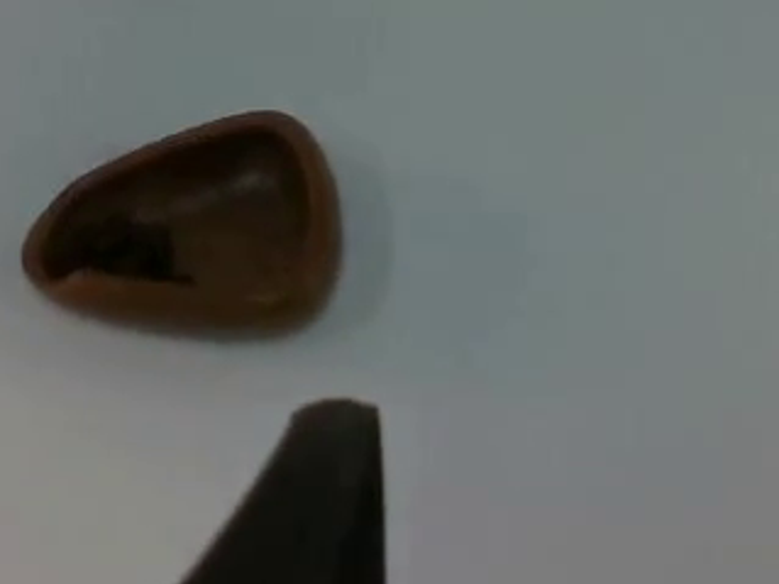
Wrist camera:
[request] Edge to edge, how wide is the cup, in centimeters? Round it.
[reply] 9 cm.
[request] At what distance from the camera does the cup appear, in centimeters? Round it.
[reply] 47 cm.
